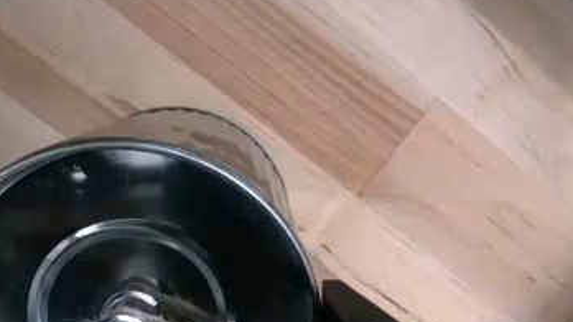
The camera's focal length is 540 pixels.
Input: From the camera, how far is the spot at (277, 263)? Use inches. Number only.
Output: 3.9
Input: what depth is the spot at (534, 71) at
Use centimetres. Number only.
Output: 17.4
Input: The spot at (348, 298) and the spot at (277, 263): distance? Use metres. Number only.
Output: 0.015
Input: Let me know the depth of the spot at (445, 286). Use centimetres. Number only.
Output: 18.5
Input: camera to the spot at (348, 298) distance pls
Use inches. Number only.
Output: 3.7
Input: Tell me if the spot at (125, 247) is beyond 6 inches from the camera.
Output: no
